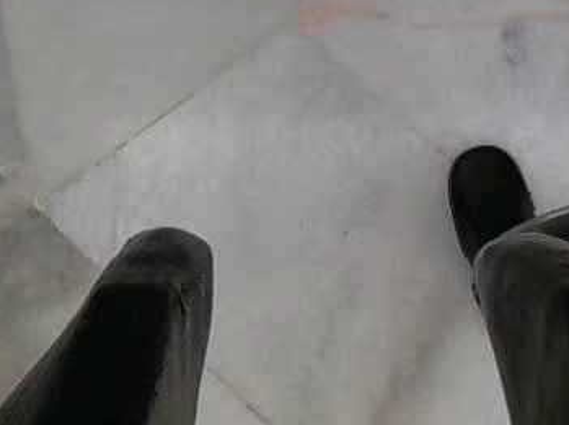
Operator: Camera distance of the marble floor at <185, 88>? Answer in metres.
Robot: 0.678m
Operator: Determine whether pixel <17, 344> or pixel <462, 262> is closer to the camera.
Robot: pixel <462, 262>
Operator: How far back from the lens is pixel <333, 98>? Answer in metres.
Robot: 0.653m
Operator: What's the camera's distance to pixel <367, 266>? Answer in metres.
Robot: 0.656m
